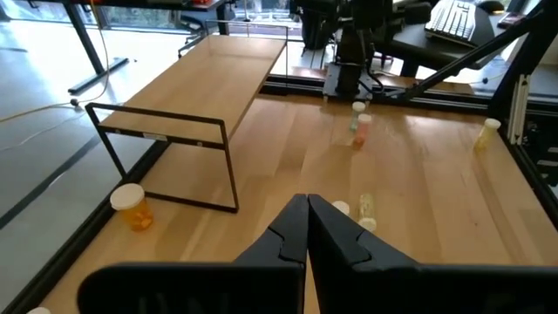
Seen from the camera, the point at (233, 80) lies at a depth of 519 millimeters.
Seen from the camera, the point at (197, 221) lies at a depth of 464 millimeters.
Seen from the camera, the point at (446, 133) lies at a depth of 642 millimeters.
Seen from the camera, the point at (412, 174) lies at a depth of 543 millimeters.
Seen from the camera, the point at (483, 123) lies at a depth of 672 millimeters.
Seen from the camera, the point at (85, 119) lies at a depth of 2319 millimeters.
